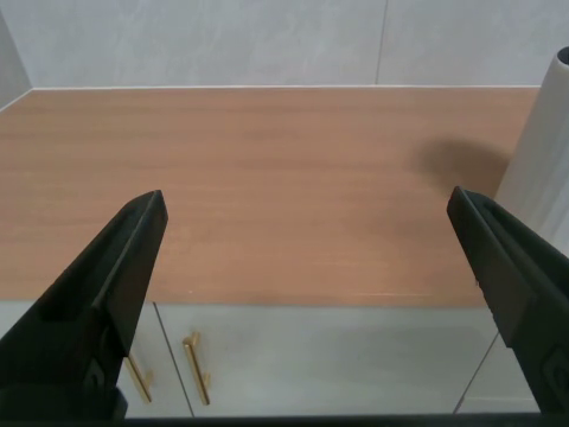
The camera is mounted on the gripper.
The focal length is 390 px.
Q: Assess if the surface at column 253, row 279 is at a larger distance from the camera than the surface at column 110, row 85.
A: No.
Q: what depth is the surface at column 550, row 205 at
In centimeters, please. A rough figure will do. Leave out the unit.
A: 38
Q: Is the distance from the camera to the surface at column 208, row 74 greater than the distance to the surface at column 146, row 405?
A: Yes.
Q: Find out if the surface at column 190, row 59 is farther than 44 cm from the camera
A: Yes.
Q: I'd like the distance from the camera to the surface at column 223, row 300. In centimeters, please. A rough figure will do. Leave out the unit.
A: 38
